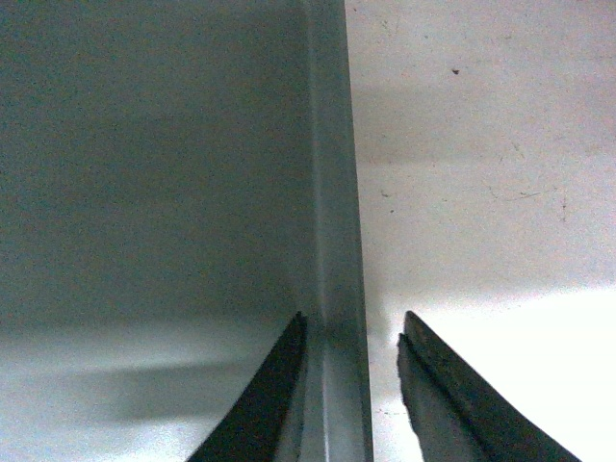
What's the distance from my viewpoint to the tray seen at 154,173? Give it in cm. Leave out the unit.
10.9
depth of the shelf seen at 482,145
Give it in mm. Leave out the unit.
117
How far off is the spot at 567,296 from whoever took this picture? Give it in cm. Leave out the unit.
11.4
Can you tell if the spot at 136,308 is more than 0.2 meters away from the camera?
no
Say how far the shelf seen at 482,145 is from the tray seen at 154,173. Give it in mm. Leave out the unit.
97
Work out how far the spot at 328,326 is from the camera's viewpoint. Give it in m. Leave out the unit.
0.102
